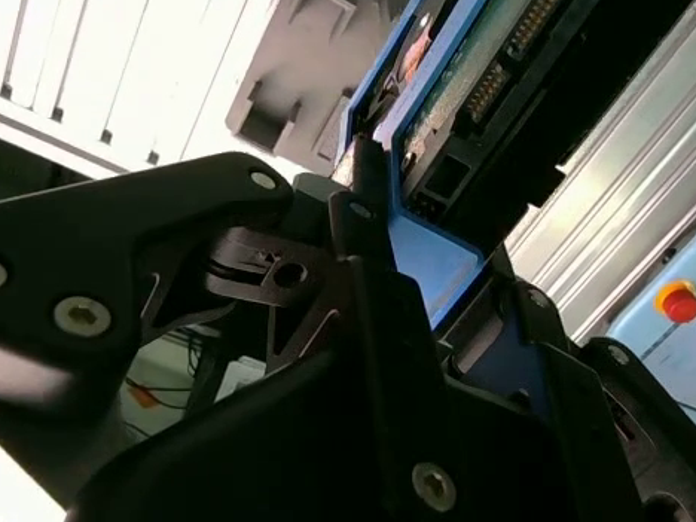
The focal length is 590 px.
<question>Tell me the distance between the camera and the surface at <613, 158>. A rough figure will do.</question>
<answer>Maybe 480mm.</answer>
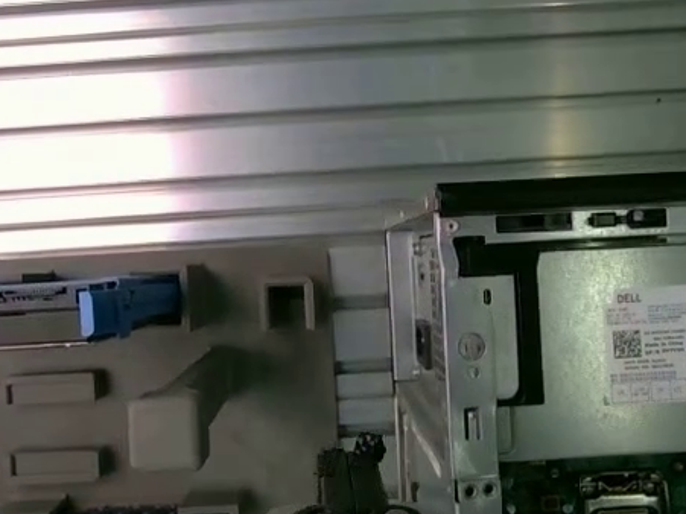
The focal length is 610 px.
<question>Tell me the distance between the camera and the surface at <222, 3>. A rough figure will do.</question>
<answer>Maybe 376mm.</answer>
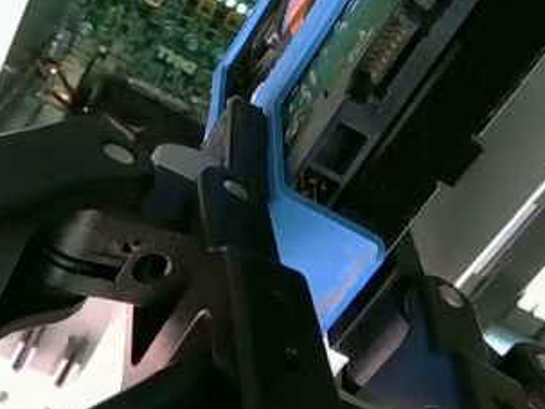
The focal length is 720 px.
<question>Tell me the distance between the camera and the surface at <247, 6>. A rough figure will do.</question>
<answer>Maybe 428mm.</answer>
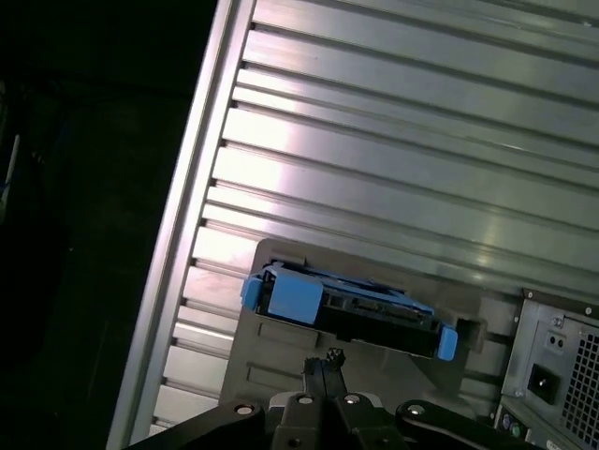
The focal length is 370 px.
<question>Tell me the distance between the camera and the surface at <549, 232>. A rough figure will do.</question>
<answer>Maybe 352mm.</answer>
